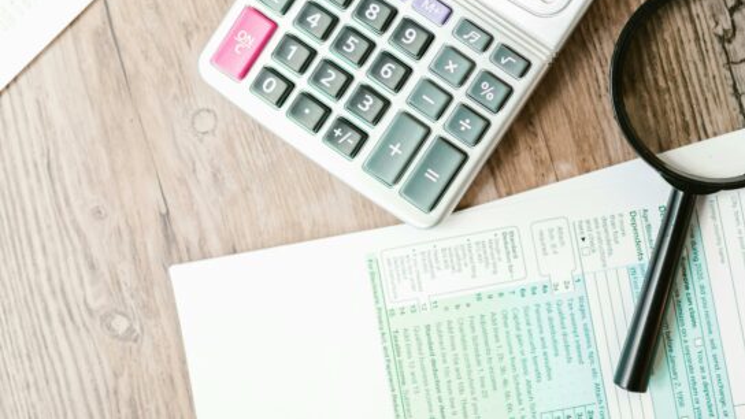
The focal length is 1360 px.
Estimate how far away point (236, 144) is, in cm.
50.0
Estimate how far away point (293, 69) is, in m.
0.48
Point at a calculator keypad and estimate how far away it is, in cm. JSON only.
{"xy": [371, 65], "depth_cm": 47.9}
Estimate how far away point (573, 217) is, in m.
0.50
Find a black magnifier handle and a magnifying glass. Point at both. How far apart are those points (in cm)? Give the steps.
Black magnifier handle: pixel (655, 295), depth ≈ 48.6 cm
Magnifying glass: pixel (700, 99), depth ≈ 49.2 cm
Gap in the image plane ≈ 7.2 cm
Depth gap = 49.2 - 48.6 = 0.6 cm
Straight-line distance = √(gap in the image plane² + depth gap²) = √(7.2² + 0.6²) = 7.2 cm
